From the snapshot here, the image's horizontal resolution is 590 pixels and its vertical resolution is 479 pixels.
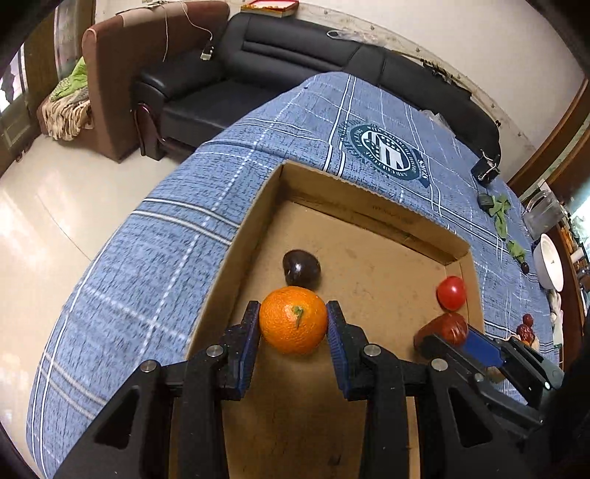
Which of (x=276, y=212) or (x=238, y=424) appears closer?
(x=238, y=424)

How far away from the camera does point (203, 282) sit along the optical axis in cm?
13.4

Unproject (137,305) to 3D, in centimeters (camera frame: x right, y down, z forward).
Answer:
(-9.6, 3.5, 11.2)

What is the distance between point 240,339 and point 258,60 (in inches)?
53.33

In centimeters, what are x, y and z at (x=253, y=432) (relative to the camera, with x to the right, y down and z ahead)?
(-2.4, 10.6, 9.8)

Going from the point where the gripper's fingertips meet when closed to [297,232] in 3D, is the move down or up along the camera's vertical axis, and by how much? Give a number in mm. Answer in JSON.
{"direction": "up", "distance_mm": 46}

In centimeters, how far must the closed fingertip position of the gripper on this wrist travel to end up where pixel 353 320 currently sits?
4.8

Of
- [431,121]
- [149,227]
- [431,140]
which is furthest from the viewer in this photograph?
[431,121]

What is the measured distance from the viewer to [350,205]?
18.1cm

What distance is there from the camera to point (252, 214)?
13.3 centimetres

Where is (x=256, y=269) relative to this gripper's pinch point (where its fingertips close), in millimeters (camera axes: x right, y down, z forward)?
(-25, -20, 20)

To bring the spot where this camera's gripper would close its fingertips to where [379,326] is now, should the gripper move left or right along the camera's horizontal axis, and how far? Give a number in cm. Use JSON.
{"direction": "right", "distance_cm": 6.3}

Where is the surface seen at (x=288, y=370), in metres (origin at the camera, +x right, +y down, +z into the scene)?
(-0.003, 0.073, 0.122)

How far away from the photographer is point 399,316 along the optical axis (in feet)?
0.53

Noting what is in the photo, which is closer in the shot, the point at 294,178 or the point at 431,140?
the point at 294,178

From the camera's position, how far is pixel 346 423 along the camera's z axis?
11.1cm

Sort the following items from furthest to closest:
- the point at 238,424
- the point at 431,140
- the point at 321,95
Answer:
1. the point at 431,140
2. the point at 321,95
3. the point at 238,424

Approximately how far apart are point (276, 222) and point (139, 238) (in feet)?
0.34

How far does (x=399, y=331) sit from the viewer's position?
0.504ft

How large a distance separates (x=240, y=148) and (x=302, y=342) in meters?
0.18

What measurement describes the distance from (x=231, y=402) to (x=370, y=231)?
17.1 cm

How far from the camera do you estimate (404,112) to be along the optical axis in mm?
411

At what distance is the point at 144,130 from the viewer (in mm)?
946

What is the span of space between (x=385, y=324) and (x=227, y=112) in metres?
1.00

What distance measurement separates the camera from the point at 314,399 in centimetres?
11.6

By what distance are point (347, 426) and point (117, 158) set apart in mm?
1579
